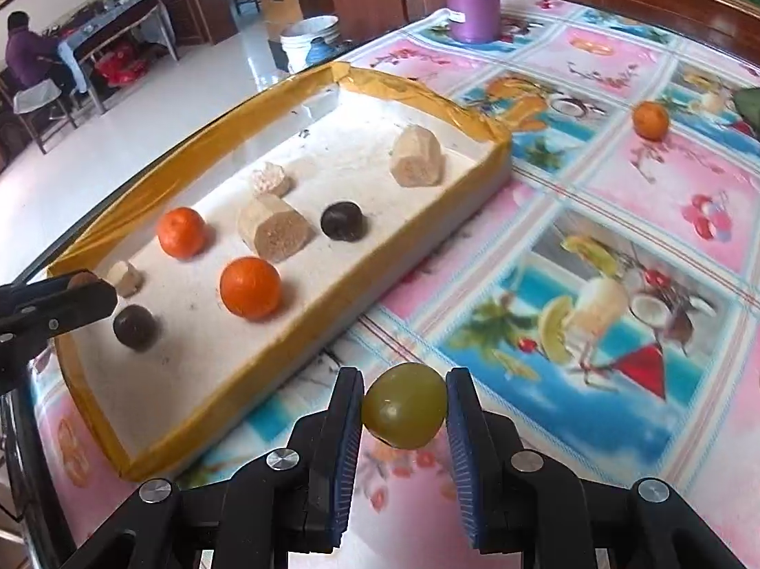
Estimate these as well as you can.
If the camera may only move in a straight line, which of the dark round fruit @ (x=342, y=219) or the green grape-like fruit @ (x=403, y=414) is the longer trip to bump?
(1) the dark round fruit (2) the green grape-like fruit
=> (1) the dark round fruit
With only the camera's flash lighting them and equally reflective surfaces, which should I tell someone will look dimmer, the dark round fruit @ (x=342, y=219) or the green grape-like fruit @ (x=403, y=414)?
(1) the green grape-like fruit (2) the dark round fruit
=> (2) the dark round fruit
